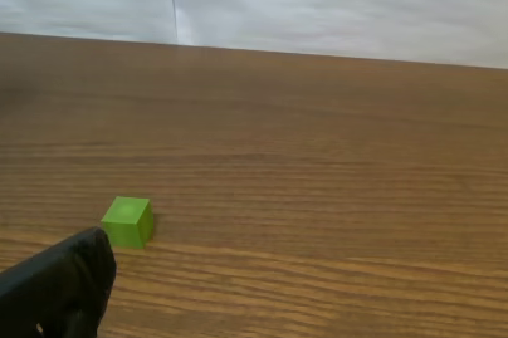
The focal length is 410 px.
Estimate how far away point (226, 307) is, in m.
0.271
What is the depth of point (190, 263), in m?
0.301
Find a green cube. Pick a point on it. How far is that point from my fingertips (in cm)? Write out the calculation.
Where the fingertips would meet: pixel (313, 253), depth: about 9.9 cm
Green cube: pixel (128, 216), depth: about 30.5 cm
Forward = object depth - fingertip depth = 30.5 - 9.9 = 20.6 cm
Right of the fingertips: about -13.7 cm
Down from the fingertips: about 3.6 cm
Straight-line distance = sqrt(forward^2 + right^2 + down^2) = sqrt(20.6^2 + (-13.7)^2 + 3.6^2) = 25.0 cm
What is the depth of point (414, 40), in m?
0.620
